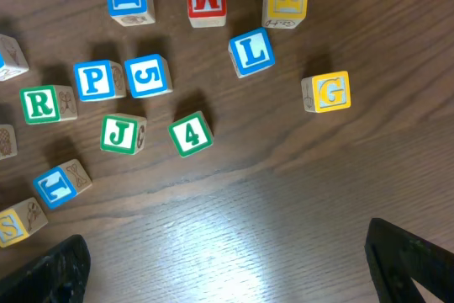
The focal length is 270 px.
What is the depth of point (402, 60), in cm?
24.8
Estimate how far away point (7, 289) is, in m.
0.062
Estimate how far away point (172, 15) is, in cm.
24.1
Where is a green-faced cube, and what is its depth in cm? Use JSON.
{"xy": [48, 101], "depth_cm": 22.4}
